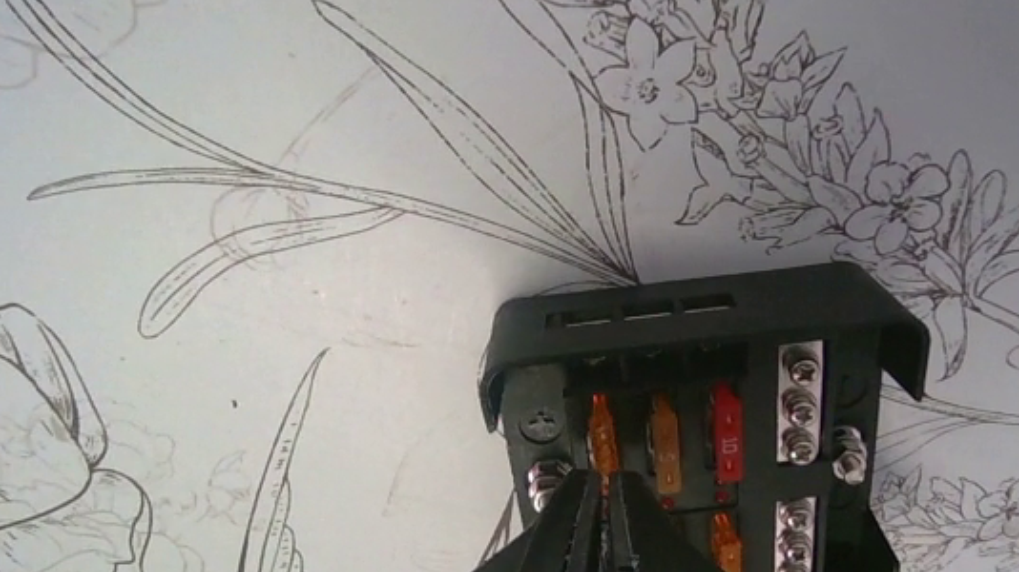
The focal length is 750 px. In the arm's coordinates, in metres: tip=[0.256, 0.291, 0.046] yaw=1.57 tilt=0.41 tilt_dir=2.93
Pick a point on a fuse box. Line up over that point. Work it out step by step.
Fuse box: pixel (729, 388)
Going straight down, the gripper lands at: (583, 454)
Error right in the picture ≈ 0.030 m
Error up in the picture ≈ 0.015 m
Picture right, in the arm's axes = (cos(yaw), sin(yaw)) = (cos(1.57), sin(1.57)) = (0.001, 1.000)
Picture up, in the arm's axes = (-sin(yaw), cos(yaw)) = (-1.000, 0.001)
Move = error right × picture right + error up × picture up = 0.030 × (0.001, 1.000) + 0.015 × (-1.000, 0.001) = (-0.015, 0.030) m
Target = tip + move = (0.256, 0.291) + (-0.015, 0.030) = (0.241, 0.321) m
Distance to move = √((-0.015)² + 0.030²) = 0.034 m
Already lined up (within 0.02 m)? 0.034 ≥ 0.02, so no
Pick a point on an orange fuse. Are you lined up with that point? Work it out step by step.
Orange fuse: pixel (666, 431)
Going straight down, the gripper lands at: (583, 454)
Error right in the picture ≈ 0.017 m
Error up in the picture ≈ 0.007 m
Picture right, in the arm's axes = (cos(yaw), sin(yaw)) = (cos(1.57), sin(1.57)) = (0.001, 1.000)
Picture up, in the arm's axes = (-sin(yaw), cos(yaw)) = (-1.000, 0.001)
Move = error right × picture right + error up × picture up = 0.017 × (0.001, 1.000) + 0.007 × (-1.000, 0.001) = (-0.007, 0.017) m
Target = tip + move = (0.256, 0.291) + (-0.007, 0.017) = (0.249, 0.308) m
Distance to move = √((-0.007)² + 0.017²) = 0.018 m
Lined up (within 0.02 m)? 0.018 < 0.02, so yes
